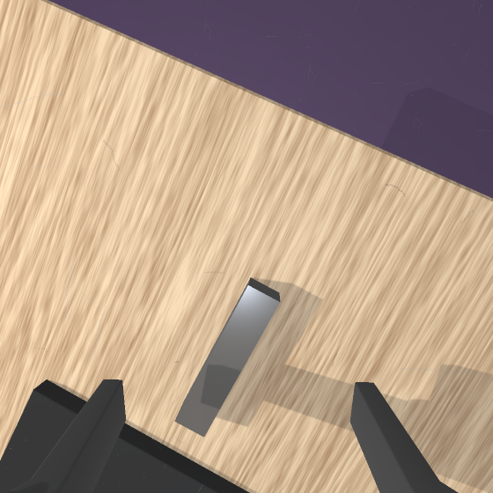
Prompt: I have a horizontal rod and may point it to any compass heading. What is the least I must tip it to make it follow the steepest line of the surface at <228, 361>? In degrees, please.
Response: 0

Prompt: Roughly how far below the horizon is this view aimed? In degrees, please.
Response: 81

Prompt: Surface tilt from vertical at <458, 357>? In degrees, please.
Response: 90

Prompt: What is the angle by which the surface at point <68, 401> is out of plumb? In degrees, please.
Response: 0

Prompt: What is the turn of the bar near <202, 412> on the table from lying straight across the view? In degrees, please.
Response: 62

